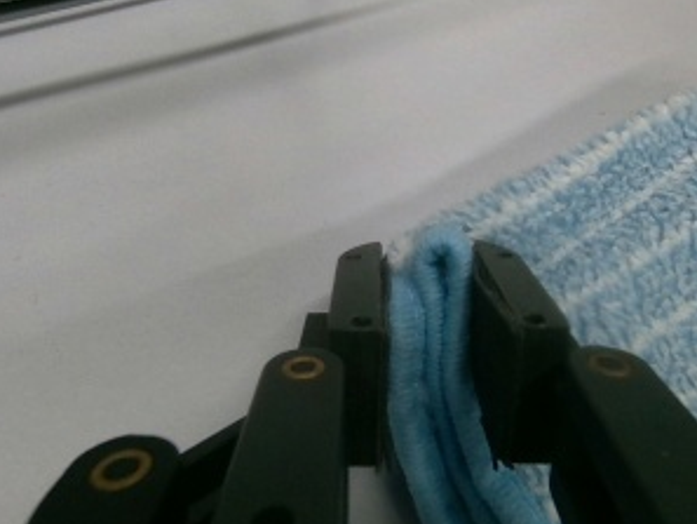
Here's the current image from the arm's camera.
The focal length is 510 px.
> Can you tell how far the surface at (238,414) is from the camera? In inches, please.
around 4 in
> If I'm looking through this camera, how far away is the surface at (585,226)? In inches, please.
around 4 in
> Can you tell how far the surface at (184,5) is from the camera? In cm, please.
around 14 cm
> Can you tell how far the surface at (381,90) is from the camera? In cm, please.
around 14 cm
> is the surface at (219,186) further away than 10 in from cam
no
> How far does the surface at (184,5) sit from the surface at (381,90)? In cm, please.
around 6 cm
